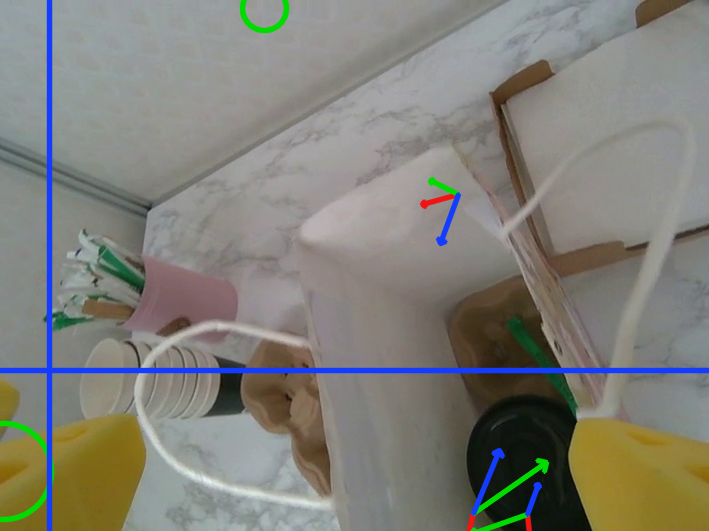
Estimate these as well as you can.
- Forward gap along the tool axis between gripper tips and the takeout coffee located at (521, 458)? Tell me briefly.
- Approx. 12.9 cm.
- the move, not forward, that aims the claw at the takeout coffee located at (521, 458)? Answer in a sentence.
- Slide 10.3 cm to the right and 15.0 cm down.
